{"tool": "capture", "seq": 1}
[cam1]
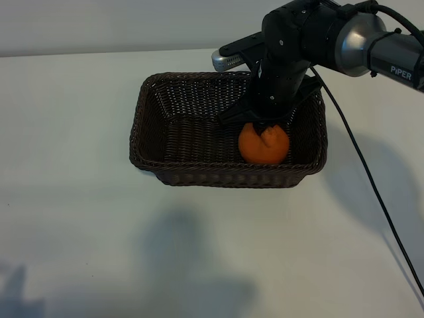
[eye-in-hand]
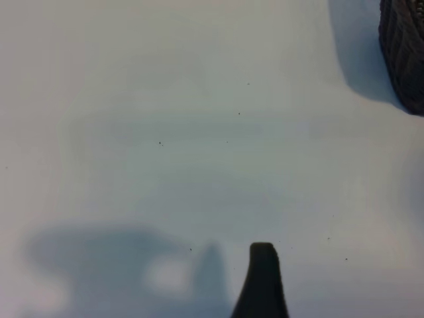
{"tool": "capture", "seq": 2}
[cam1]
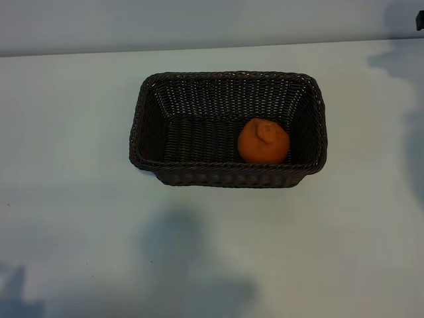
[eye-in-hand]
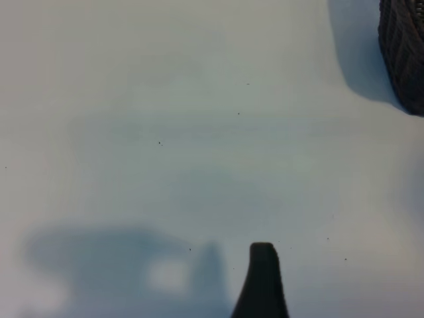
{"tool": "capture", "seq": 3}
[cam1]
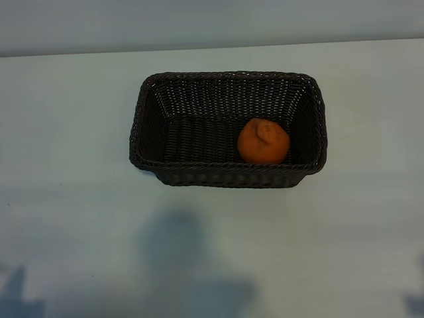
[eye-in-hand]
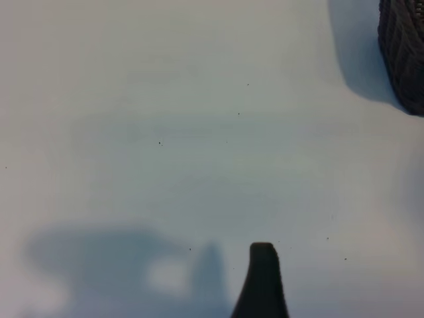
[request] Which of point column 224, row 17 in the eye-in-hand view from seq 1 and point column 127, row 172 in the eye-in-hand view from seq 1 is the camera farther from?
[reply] point column 224, row 17 in the eye-in-hand view from seq 1
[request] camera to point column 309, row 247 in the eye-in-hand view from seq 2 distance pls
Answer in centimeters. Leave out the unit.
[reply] 23.6
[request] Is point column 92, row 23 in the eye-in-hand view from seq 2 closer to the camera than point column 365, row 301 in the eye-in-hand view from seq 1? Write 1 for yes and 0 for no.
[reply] 0
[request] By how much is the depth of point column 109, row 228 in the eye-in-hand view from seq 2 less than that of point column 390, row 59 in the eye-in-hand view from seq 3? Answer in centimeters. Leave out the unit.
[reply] 6.7
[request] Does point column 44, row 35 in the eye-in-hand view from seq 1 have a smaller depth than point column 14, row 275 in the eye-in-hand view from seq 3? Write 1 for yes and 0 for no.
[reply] 0
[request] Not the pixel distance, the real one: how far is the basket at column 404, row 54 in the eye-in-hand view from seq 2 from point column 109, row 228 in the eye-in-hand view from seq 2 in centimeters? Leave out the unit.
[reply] 26.3
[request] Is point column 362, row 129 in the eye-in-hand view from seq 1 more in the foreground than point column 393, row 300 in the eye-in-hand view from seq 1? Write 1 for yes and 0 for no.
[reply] 0
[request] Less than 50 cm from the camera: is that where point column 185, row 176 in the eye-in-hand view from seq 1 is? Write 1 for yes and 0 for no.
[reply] 1
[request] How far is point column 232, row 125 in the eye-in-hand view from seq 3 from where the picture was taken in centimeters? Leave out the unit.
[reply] 28.2
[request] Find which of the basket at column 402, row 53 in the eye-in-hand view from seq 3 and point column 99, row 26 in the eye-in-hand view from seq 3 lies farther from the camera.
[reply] point column 99, row 26 in the eye-in-hand view from seq 3
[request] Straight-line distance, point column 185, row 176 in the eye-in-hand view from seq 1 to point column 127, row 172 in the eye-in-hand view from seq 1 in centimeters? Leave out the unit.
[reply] 4.4
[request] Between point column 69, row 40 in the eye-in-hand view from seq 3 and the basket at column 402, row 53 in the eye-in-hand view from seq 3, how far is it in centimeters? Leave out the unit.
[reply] 29.0
